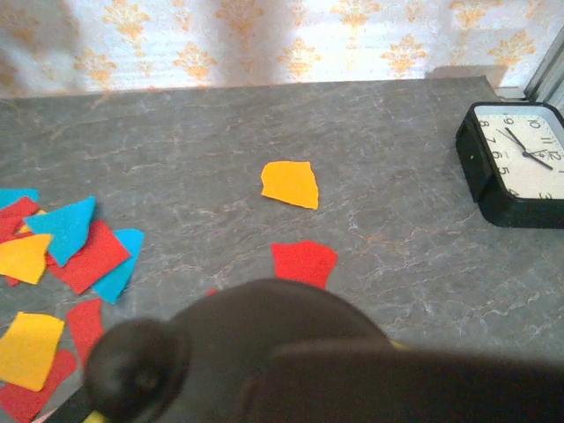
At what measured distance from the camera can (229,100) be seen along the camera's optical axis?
47.7cm

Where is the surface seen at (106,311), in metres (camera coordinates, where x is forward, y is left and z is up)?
(0.308, 0.161, -0.093)

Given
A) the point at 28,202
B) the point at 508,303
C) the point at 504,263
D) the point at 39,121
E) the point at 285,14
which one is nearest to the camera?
the point at 508,303

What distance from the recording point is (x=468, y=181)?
0.374m

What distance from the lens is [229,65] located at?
475mm

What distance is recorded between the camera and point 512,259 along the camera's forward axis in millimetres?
321

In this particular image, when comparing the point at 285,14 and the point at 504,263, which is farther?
the point at 285,14

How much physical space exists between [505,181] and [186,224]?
12.55 inches

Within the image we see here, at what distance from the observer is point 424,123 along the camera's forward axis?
433 millimetres

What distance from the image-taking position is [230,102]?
1.557ft

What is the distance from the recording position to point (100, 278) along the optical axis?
1.069 feet

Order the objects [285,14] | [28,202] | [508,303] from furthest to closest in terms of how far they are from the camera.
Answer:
[285,14] > [28,202] > [508,303]

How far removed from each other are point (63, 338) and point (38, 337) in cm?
2.2

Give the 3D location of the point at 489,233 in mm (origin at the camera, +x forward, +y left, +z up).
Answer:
(338, -202, -24)

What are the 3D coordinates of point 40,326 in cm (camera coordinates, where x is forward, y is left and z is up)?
(30.1, 21.7, -10.4)

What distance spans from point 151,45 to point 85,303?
1.097 feet

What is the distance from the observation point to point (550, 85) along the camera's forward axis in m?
0.460

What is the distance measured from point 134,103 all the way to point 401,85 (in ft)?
1.234

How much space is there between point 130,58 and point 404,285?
1.474ft

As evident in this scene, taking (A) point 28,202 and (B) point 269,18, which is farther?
(B) point 269,18

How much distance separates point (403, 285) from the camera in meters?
0.311

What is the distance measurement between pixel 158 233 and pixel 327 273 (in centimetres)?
17.7

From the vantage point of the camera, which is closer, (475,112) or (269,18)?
(475,112)
